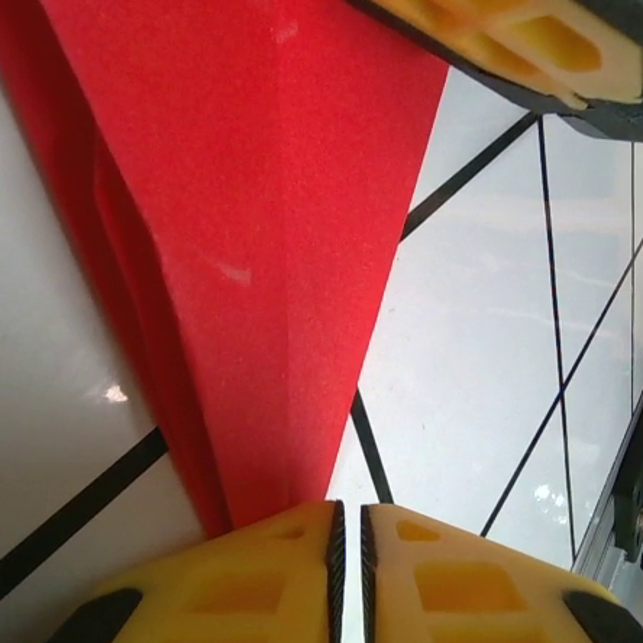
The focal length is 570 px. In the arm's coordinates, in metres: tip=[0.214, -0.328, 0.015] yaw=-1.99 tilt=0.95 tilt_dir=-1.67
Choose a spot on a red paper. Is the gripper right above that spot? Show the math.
Red paper: at (275, 230)
Spot straight below the gripper: (314, 513)
Offset right in the picture ≈ -0.009 m
Offset up in the picture ≈ 0.049 m
Picture right, in the arm's axes = (cos(yaw), sin(yaw)) = (cos(-1.99), sin(-1.99)) = (-0.407, -0.913)
Picture up, in the arm's axes = (-sin(yaw), cos(yaw)) = (0.913, -0.407)
Move = offset right × picture right + offset up × picture up = -0.009 × (-0.407, -0.913) + 0.049 × (0.913, -0.407) = (0.048, -0.012) m
Goal = tip + move = (0.214, -0.328) + (0.048, -0.012) = (0.262, -0.340) m
Length of the move = √(0.048² + (-0.012)²) = 0.049 m
Lined up (within 0.02 m)? 0.049 ≥ 0.02, so no
